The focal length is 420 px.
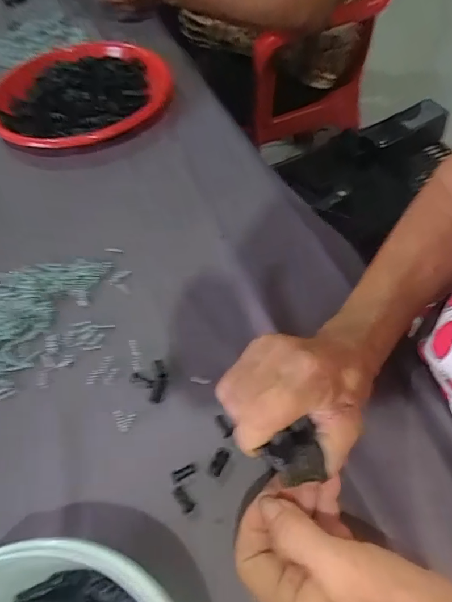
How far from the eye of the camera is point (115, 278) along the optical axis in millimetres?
383

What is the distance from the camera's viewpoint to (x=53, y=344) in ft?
1.150

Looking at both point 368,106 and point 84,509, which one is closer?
point 84,509

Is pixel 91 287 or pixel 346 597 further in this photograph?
pixel 91 287

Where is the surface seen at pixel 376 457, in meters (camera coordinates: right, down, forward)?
(0.105, 0.109, 0.288)

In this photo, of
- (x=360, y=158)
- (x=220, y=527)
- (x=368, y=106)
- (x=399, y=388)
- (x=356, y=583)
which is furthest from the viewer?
(x=368, y=106)

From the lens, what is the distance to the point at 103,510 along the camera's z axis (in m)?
0.276

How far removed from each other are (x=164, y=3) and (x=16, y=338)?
1.902 feet

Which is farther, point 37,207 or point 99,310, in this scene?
point 37,207

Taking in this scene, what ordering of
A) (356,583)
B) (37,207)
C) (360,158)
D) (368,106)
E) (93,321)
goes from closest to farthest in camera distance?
(356,583), (93,321), (37,207), (360,158), (368,106)

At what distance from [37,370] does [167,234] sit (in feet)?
0.725

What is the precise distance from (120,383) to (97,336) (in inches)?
1.98

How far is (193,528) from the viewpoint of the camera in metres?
0.268

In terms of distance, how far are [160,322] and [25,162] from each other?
28.2 cm

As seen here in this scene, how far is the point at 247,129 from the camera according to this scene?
0.803 metres

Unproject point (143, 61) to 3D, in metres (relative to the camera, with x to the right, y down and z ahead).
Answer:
(-0.112, -0.324, 0.585)

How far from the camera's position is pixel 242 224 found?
0.491 m

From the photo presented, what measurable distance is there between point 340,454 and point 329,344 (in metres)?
0.068

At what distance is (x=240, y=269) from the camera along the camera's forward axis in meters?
0.387

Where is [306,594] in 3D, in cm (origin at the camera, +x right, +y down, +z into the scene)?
(3.9, 14.0, 19.6)

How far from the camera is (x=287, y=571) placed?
21.0 centimetres

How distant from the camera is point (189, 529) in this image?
0.268 metres

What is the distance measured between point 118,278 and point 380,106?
1339 mm
